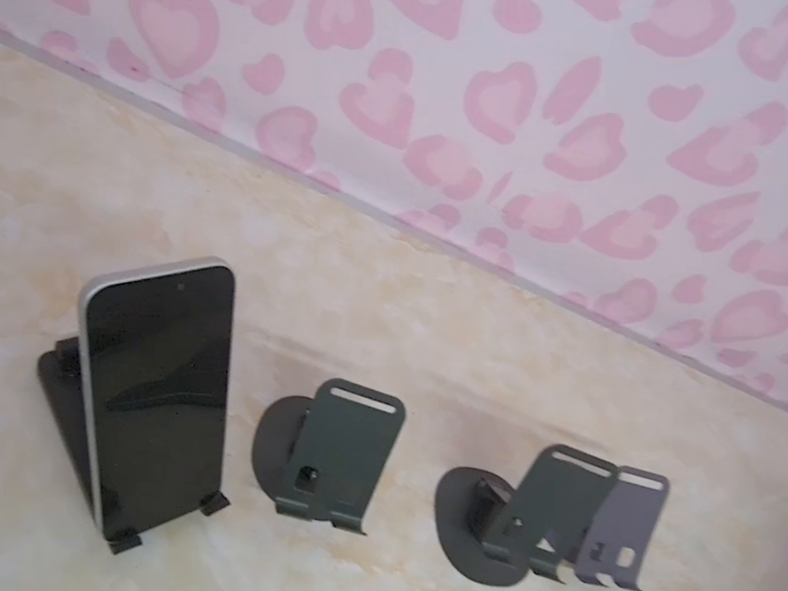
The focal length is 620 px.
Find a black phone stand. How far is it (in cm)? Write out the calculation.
Location: (325, 437)
Opposite edges: (298, 517), (345, 380)
Apparent size = √((345 − 298)² + (517 − 380)²) = 145 px
Real size ≈ 8.4 cm
Distance from the camera = focal length × real size ÷ apparent size = 620 × 8.4 ÷ 145 = 35.9 cm
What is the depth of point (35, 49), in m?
0.527
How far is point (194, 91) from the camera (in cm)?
54.3
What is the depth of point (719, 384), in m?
0.655
